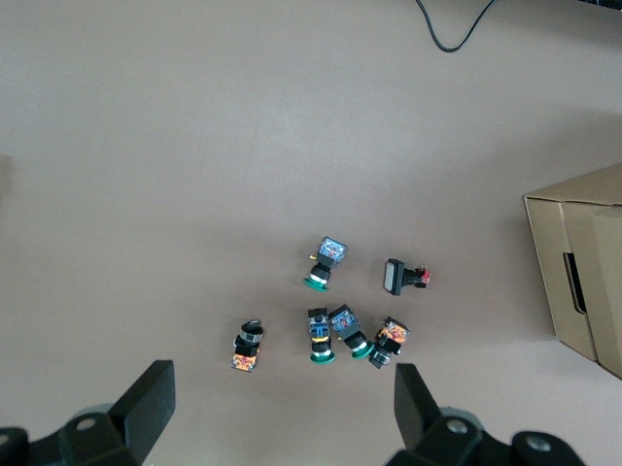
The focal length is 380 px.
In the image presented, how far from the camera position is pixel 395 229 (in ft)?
1.88

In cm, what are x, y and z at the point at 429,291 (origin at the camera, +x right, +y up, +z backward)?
(18.0, -8.9, -58.7)

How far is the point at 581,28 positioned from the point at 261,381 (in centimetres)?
71.3

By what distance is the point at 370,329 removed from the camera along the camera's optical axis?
59.4 centimetres

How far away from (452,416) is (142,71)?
596 millimetres

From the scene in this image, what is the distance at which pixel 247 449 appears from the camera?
2.038ft

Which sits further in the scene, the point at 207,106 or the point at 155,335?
the point at 155,335

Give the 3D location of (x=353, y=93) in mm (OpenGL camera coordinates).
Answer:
(58, 206, -547)

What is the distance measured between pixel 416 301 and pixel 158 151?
0.45 meters

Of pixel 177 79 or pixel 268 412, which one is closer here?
pixel 177 79

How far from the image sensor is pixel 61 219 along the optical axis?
1.869 ft

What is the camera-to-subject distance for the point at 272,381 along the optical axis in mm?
605

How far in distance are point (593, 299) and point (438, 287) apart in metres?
0.20

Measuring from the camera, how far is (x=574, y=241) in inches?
18.82

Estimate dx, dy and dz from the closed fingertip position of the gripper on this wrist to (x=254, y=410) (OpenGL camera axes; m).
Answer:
(-0.086, -0.228, -0.448)

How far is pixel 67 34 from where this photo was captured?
0.54 meters

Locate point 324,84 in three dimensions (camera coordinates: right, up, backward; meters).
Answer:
(0.015, 0.218, -0.545)

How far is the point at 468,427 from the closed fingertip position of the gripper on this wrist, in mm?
81

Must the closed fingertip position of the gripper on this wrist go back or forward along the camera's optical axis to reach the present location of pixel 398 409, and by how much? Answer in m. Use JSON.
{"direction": "back", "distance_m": 0.023}

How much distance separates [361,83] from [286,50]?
11.8 cm

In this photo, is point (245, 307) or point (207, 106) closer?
point (207, 106)

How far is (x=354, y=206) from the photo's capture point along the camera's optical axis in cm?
56.9

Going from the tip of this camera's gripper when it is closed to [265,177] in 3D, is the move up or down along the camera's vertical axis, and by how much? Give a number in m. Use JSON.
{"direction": "up", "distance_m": 0.146}

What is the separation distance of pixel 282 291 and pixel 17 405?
1.550 ft

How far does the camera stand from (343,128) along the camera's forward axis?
0.55m
